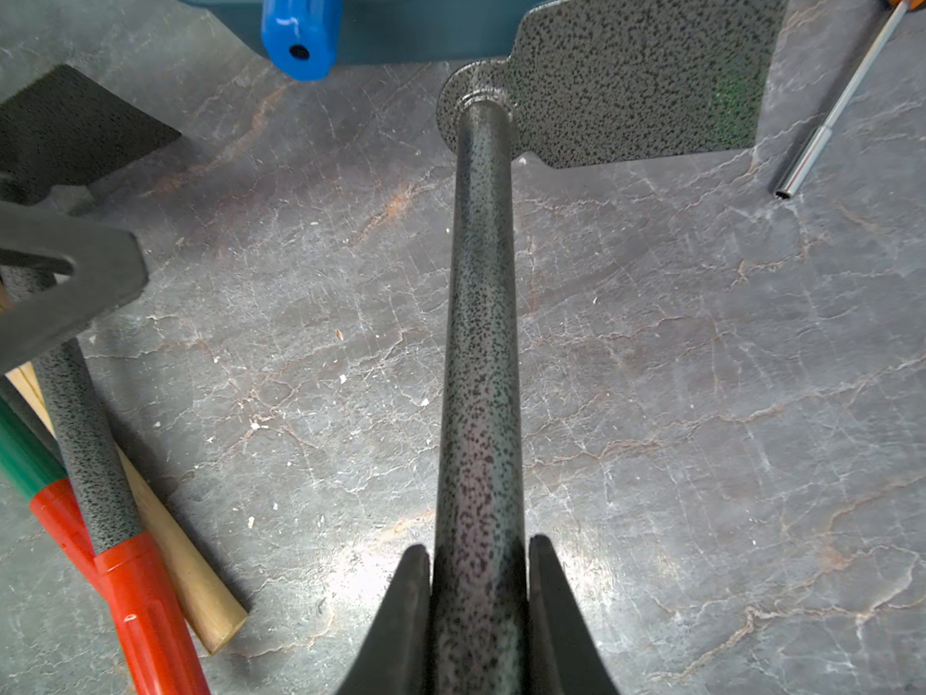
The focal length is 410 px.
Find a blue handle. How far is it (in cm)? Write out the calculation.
Location: (297, 26)
Opposite edges: (261, 37), (338, 37)
Size in pixels = 338 - 261 = 77 px
True size ≈ 2.7 cm
Distance from the camera = focal length × true size / size in pixels = 410 × 2.7 / 77 = 14.4 cm
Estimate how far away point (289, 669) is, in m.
0.244
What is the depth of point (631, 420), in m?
0.221
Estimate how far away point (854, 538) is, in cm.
20.1
